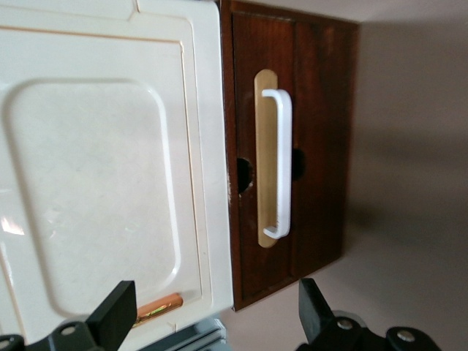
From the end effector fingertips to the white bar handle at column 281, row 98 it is 18.4cm.
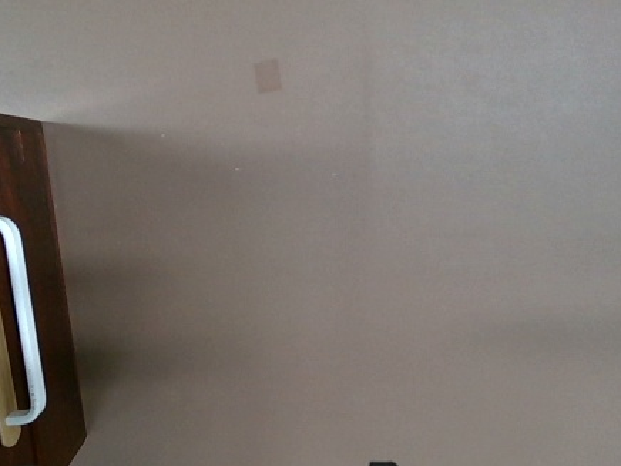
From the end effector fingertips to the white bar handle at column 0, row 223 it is 32.0cm.
